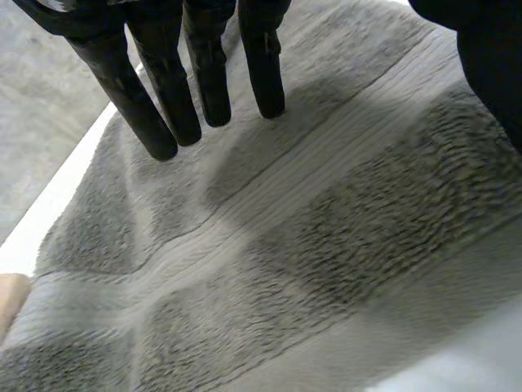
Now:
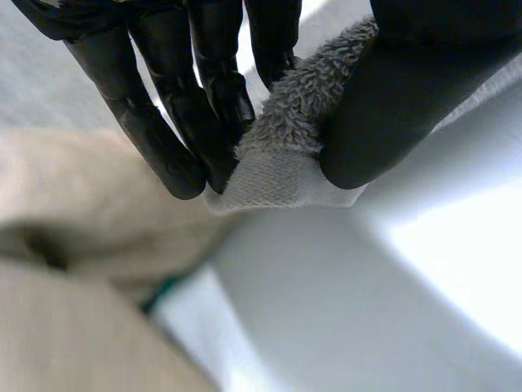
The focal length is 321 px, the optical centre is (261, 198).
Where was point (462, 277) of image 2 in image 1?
out of view
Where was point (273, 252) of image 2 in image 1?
out of view
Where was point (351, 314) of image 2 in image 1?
out of view
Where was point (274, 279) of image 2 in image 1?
out of view
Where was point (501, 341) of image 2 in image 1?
out of view
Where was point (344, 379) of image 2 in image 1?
out of view
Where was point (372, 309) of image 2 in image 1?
out of view
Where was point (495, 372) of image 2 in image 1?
out of view
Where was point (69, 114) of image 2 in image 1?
out of view
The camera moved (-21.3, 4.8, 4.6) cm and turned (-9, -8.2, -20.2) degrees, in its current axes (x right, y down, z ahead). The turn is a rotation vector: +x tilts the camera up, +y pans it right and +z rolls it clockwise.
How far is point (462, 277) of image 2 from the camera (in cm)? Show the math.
In image 1: out of view, so can't triangulate
Depth by eye ≈ 13.1 cm
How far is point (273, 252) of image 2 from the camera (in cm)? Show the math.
In image 1: out of view, so can't triangulate
Depth by eye ≈ 19.2 cm
